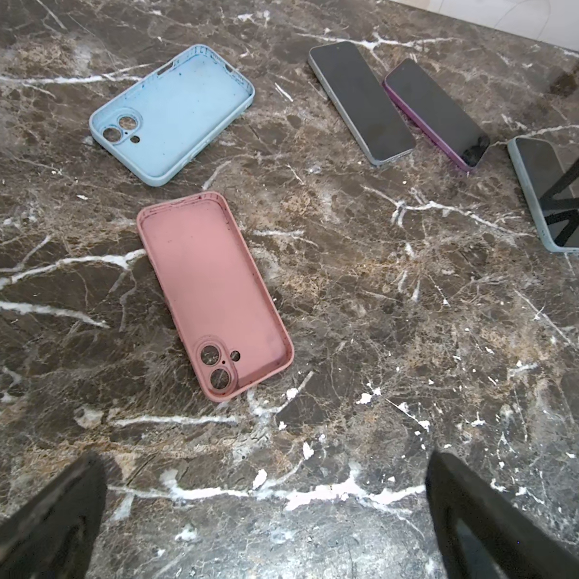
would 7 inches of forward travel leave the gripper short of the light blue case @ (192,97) yep
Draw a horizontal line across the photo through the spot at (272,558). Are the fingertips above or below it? above
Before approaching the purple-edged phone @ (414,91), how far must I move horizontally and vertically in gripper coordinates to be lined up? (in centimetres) right: 18.4 centimetres, up: 11.2 centimetres
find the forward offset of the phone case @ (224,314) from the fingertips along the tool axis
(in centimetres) ~15.5 centimetres
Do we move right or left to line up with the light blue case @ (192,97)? left
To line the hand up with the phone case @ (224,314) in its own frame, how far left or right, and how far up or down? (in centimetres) left: 3.0 centimetres, down: 4.1 centimetres
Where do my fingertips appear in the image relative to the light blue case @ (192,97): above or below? below
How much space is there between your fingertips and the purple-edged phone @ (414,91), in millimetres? ~446 millimetres
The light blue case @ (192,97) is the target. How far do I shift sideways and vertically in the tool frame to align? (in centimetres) left: 6.5 centimetres, up: 10.2 centimetres
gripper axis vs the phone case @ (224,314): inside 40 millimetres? nope
